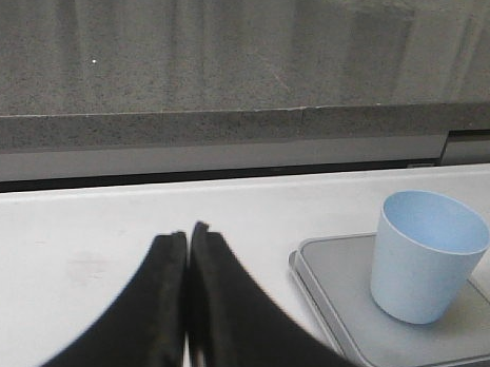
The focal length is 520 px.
Prompt: Please tell me how long the cup located at (419, 286) is. Use centimetres. Format: JSON
Response: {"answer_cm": 10.1}

